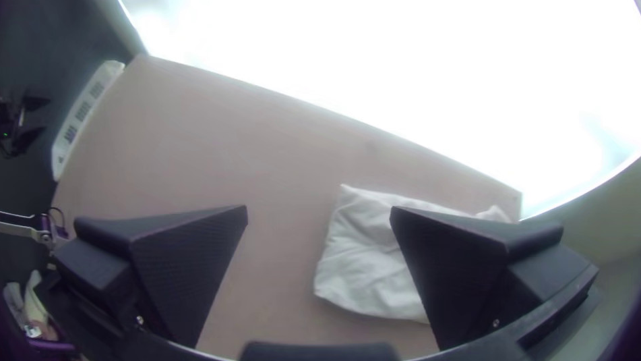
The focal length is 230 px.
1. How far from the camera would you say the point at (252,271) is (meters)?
About 0.318 m.
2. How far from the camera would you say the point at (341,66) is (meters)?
About 0.429 m.
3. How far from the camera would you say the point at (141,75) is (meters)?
About 0.511 m.
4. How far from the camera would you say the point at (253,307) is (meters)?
About 0.300 m.
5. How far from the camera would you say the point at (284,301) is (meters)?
About 0.300 m.
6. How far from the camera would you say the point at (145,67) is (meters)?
About 0.524 m.
